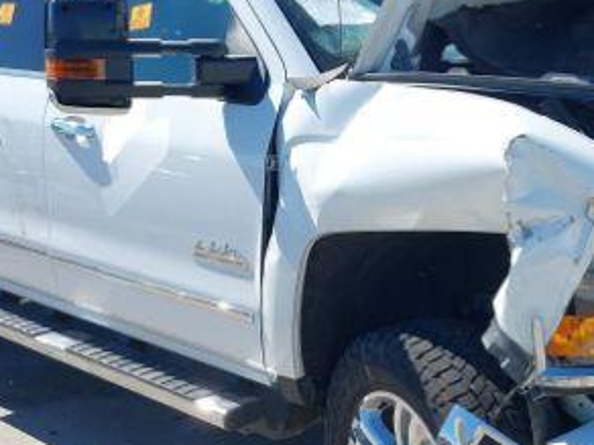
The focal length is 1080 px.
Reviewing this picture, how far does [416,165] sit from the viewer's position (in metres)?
2.91

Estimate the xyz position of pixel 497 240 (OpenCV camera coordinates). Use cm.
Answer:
(59, 5, 319)

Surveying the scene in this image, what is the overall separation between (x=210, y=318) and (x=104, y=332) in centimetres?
110

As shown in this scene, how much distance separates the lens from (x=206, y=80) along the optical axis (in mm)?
3400

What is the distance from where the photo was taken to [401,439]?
10.2 feet

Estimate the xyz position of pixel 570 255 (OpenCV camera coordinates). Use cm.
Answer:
(62, 7, 245)

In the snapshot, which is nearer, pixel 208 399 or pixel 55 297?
pixel 208 399

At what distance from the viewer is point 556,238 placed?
97.3 inches

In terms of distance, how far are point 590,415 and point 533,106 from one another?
0.90 m

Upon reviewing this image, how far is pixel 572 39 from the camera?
12.9 ft

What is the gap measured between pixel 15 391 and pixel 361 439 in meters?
2.79

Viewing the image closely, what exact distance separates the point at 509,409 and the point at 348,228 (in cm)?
70

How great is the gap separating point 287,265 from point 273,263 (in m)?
0.07

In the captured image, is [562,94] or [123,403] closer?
[562,94]

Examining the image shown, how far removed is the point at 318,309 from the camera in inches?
134

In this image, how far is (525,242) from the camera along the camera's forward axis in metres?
2.51

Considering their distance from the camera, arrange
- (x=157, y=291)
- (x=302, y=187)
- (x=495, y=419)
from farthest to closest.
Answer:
1. (x=157, y=291)
2. (x=302, y=187)
3. (x=495, y=419)

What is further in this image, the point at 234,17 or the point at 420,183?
the point at 234,17

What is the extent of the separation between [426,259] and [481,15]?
96 centimetres

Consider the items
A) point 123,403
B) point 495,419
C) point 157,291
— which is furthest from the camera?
point 123,403

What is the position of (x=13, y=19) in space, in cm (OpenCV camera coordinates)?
(-123, -88, 478)

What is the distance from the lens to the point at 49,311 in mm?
5017

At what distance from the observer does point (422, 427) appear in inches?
117
